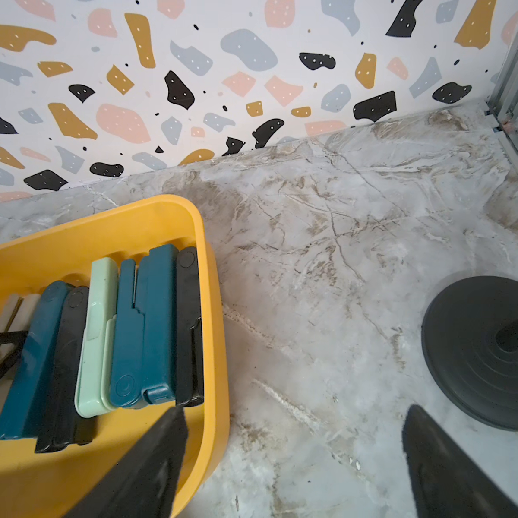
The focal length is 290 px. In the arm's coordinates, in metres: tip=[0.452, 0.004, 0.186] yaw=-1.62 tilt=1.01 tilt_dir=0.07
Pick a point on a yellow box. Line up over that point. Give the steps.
Yellow box: pixel (3, 481)
Where the gripper would land: (333, 436)
Offset right in the image ≈ -0.297 m
Offset up in the image ≈ -0.035 m
Image right, in the arm's axes = (cos(yaw), sin(yaw)) = (cos(-1.62), sin(-1.62)) = (-0.049, -0.999)
Image up, in the arm's axes = (-sin(yaw), cos(yaw)) = (0.999, -0.049)
Move = offset right × image right + offset up × image up = -0.297 × (-0.049, -0.999) + (-0.035) × (0.999, -0.049) = (-0.020, 0.298) m
Target = tip + move = (0.452, 0.004) + (-0.020, 0.298) = (0.432, 0.302) m
Length of the move = √((-0.020)² + 0.298²) = 0.299 m
Lined up before moving (within 0.02 m)? 0.299 ≥ 0.02, so no
